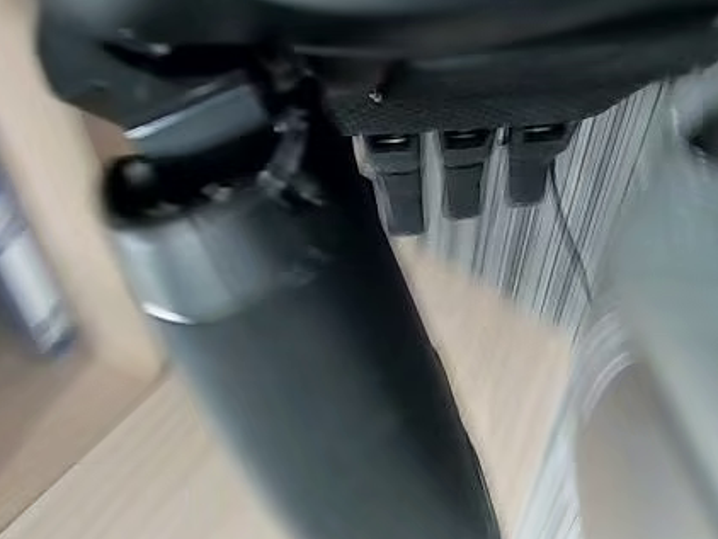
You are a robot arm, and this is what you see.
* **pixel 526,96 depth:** 6.5 cm.
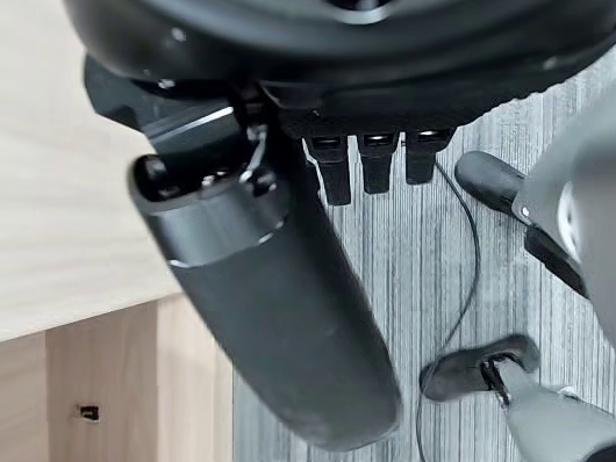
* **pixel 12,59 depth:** 27.2 cm.
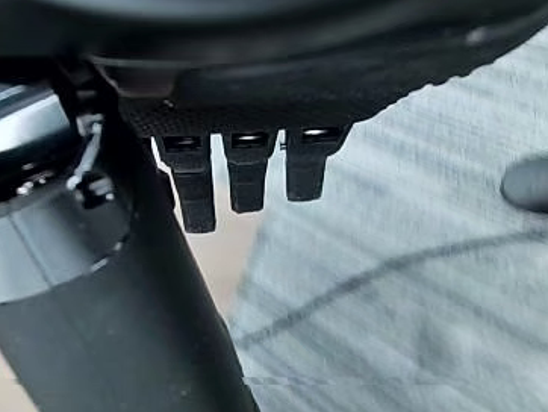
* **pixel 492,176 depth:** 57.4 cm.
